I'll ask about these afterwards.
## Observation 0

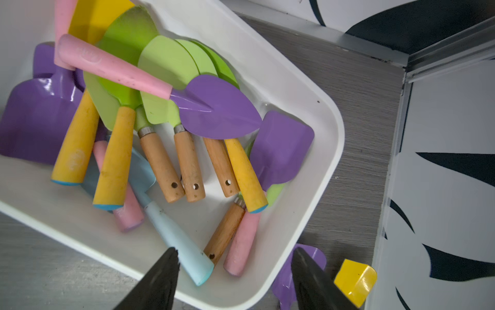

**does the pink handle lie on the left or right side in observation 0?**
left

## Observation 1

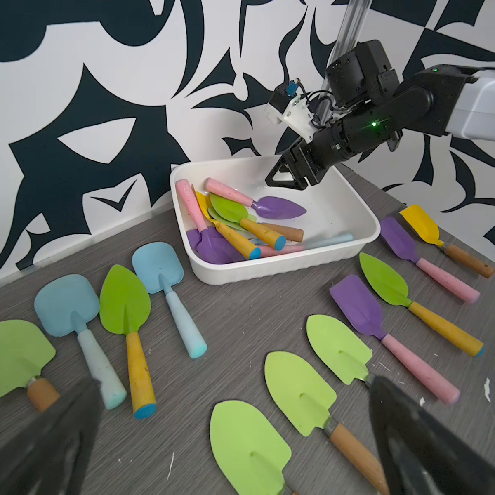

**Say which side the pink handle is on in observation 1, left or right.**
right

